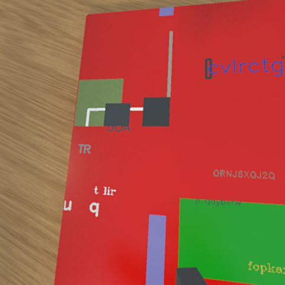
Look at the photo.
The distance of the point at (69, 18) from the book at (185, 150) is about 147 mm.
The distance of the point at (149, 245) from the point at (280, 232) is about 72 mm.
The distance of the point at (198, 232) from the point at (253, 146) is about 61 mm.
